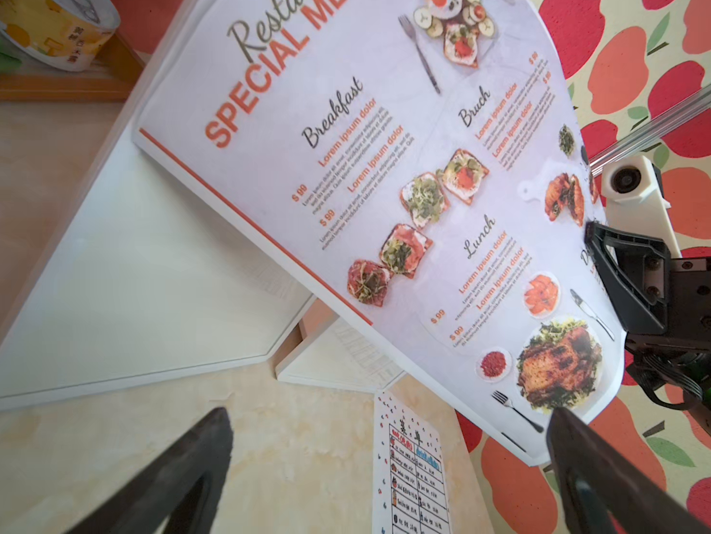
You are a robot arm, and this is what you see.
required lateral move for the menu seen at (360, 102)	left
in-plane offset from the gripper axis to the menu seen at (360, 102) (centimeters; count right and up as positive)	-1, 7
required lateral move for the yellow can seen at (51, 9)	left
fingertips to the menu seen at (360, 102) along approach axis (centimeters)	10
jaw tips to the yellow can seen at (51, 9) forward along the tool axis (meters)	0.28
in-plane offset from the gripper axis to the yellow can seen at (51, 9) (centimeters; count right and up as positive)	-30, 13
